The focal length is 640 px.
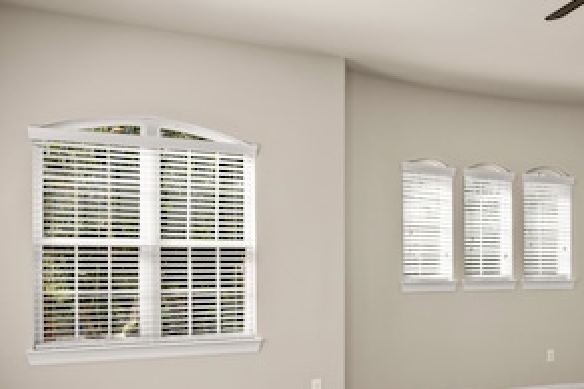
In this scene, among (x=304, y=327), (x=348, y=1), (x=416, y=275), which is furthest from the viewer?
(x=416, y=275)

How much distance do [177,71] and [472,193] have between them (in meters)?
2.99

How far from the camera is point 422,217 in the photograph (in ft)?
19.2

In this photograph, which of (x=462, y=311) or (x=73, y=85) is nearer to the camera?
(x=73, y=85)

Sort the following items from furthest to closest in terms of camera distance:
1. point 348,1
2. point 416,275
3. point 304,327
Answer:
point 416,275 → point 304,327 → point 348,1

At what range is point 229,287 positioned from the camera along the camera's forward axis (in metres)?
4.72

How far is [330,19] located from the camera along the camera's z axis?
4403 millimetres

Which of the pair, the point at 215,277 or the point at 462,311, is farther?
the point at 462,311

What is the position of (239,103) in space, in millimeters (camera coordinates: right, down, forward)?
(-360, -649, 4877)

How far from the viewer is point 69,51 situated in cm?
452

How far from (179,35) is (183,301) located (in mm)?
1876

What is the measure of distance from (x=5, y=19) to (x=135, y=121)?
964 mm

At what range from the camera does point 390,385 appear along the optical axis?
5487mm

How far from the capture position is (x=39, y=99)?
4425 millimetres

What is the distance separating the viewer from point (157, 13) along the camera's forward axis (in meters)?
4.43

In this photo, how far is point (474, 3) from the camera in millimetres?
4041

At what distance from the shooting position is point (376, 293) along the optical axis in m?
5.54

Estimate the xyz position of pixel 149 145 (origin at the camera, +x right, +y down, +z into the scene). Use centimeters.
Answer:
(-95, -32, 458)

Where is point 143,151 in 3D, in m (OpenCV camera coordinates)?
(-0.99, -0.28, 4.60)

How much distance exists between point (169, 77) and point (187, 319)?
170cm

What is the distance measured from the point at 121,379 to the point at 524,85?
4216mm

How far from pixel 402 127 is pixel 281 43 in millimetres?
1495
